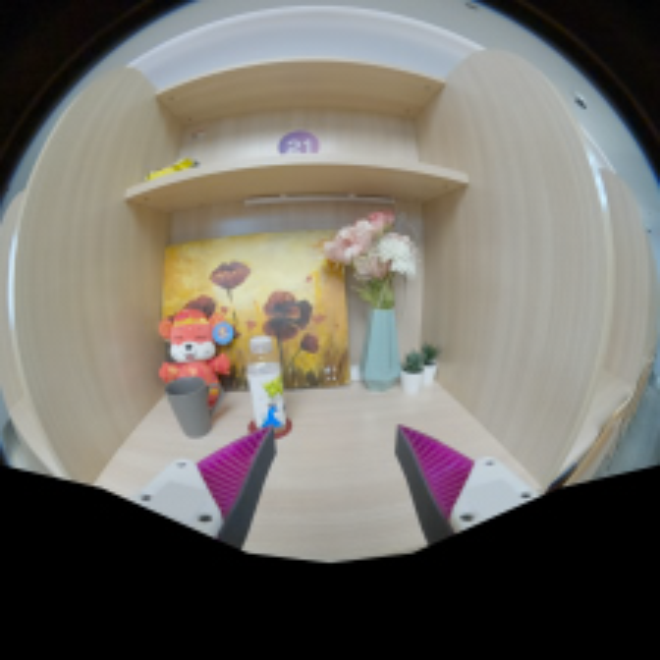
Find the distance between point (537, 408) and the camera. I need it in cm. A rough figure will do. 29 centimetres
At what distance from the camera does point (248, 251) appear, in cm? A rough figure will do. 62 centimetres
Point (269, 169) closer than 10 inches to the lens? nope
